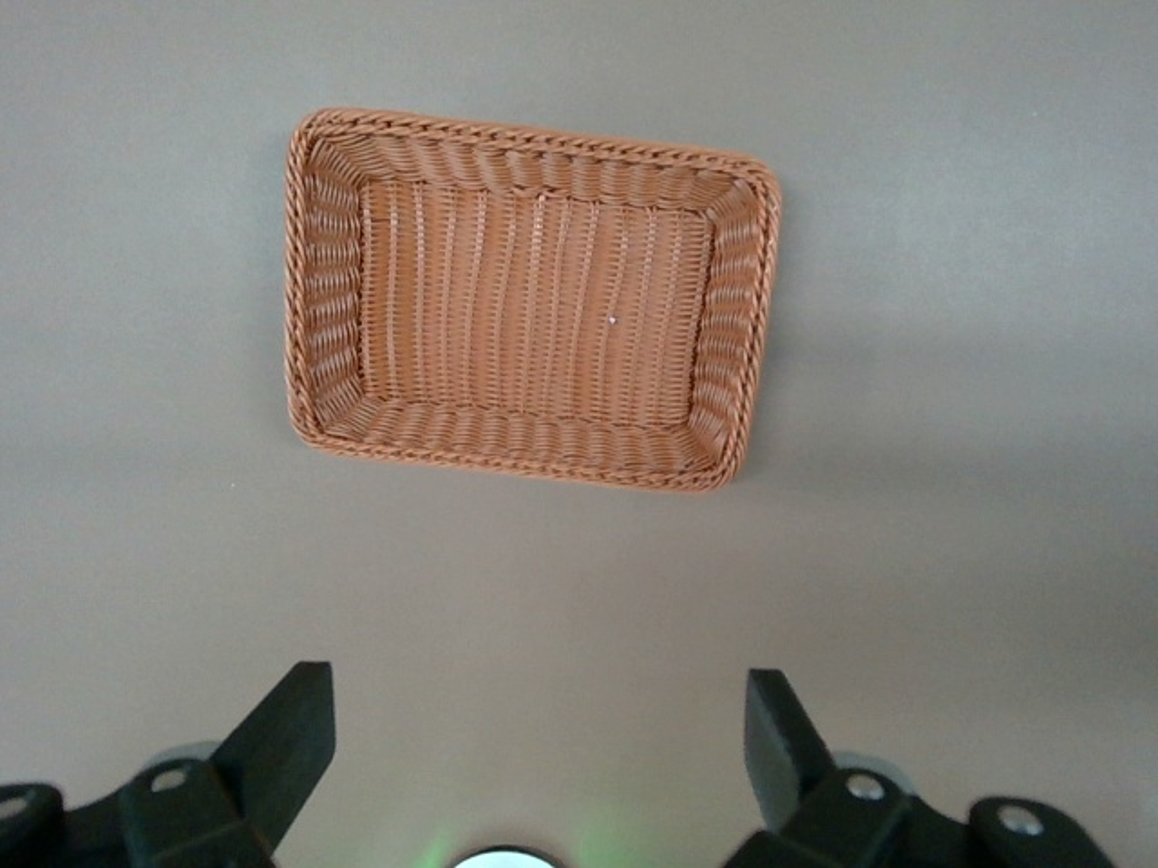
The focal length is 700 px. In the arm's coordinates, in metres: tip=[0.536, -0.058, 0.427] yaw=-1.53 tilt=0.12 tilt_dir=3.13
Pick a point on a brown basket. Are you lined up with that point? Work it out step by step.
Brown basket: pixel (516, 299)
Going straight down, the gripper lands at: (575, 410)
Offset right in the image ≈ -0.045 m
Offset up in the image ≈ 0.091 m
Image right, in the arm's axes = (cos(yaw), sin(yaw)) = (cos(-1.53), sin(-1.53)) = (0.041, -0.999)
Image up, in the arm's axes = (-sin(yaw), cos(yaw)) = (0.999, 0.041)
Move = offset right · image right + offset up · image up = -0.045 · (0.041, -0.999) + 0.091 · (0.999, 0.041) = (0.089, 0.049) m
Target = tip + move = (0.536, -0.058) + (0.089, 0.049) = (0.625, -0.009) m
Distance to move = √(0.089² + 0.049²) = 0.102 m
Lined up (within 0.02 m)? 0.102 ≥ 0.02, so no
